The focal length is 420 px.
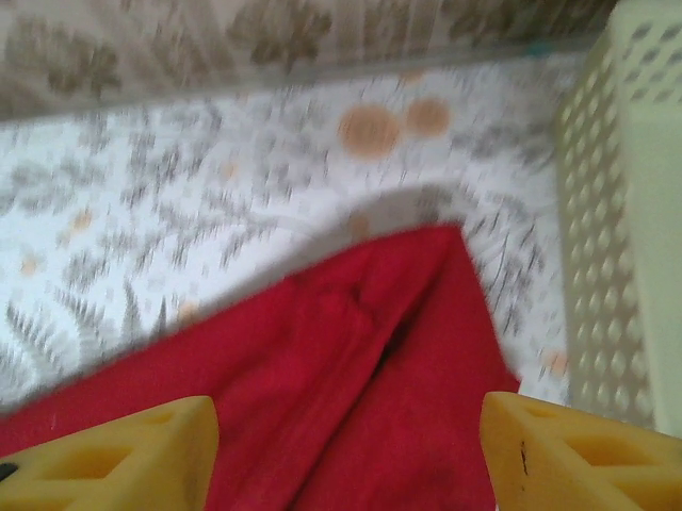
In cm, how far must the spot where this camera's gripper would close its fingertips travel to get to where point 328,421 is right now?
12.9

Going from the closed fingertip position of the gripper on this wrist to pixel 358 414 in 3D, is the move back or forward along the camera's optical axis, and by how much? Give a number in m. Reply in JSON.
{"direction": "forward", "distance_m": 0.119}

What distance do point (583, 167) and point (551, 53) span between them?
11.3 cm

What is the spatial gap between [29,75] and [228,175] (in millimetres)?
150

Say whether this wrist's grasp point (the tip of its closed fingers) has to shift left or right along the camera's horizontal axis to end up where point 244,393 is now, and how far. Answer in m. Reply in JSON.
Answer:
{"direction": "left", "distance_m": 0.054}

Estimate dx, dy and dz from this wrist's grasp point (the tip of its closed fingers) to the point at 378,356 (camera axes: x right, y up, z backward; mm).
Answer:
(17, -17, -122)

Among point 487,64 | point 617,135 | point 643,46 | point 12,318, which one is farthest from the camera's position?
point 487,64

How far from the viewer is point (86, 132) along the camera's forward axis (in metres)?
0.28

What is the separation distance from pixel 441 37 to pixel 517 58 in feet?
0.18

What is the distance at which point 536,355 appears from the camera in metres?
0.24

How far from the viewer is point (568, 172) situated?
247mm

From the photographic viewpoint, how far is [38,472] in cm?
6.2

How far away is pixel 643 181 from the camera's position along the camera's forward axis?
264 millimetres

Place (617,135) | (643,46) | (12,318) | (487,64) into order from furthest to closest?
(487,64), (12,318), (643,46), (617,135)

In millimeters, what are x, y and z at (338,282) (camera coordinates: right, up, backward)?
(-3, -15, -227)

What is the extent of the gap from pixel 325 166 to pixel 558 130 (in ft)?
0.50

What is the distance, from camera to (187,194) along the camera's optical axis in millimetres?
268

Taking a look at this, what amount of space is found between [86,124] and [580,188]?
1.033ft

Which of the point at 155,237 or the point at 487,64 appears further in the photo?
the point at 487,64

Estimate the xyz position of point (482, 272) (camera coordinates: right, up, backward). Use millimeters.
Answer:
(84, -10, -254)

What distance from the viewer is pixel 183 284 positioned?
0.834ft

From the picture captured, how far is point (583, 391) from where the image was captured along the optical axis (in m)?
0.22

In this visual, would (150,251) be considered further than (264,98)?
No

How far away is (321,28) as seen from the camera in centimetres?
27.3

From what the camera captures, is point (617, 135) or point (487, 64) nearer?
point (617, 135)

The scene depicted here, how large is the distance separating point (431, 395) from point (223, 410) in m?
0.11

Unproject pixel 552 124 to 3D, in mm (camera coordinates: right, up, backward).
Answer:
(139, 88, -276)
